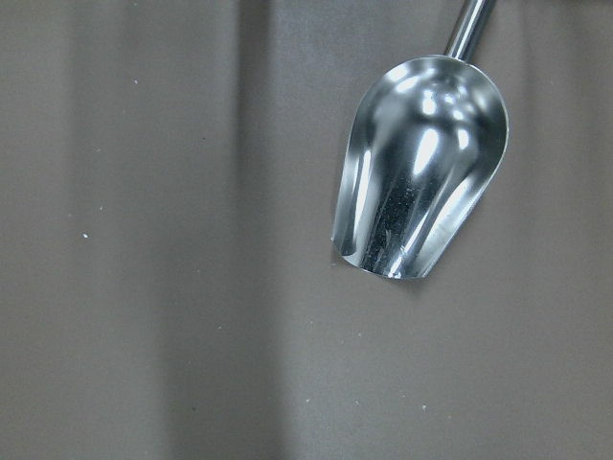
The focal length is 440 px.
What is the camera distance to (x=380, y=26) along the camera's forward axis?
319 millimetres

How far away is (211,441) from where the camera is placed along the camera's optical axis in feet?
1.055

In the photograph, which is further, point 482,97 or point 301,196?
point 301,196

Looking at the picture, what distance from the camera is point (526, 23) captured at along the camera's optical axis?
31.6 centimetres

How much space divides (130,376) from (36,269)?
0.104m

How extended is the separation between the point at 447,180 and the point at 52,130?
0.286 meters

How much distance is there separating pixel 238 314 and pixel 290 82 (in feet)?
0.565

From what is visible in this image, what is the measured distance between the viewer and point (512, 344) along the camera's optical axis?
317 mm

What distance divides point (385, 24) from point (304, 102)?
0.265 ft

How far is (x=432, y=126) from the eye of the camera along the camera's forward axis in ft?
0.966

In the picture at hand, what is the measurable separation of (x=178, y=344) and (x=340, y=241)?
140 millimetres

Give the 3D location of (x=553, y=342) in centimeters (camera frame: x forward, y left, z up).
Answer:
(31.6, -17.5, -8.2)

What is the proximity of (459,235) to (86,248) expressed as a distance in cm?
27.1

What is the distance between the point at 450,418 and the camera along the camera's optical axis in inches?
12.51

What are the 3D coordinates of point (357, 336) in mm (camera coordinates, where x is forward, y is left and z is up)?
(320, -36, -78)

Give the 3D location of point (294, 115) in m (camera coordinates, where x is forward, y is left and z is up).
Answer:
(0.320, 0.010, 0.082)

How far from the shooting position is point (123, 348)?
1.061 feet

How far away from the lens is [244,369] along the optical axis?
0.321 m

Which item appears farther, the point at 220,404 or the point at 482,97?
the point at 220,404

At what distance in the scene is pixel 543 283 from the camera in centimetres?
31.6

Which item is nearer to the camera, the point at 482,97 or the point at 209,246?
the point at 482,97
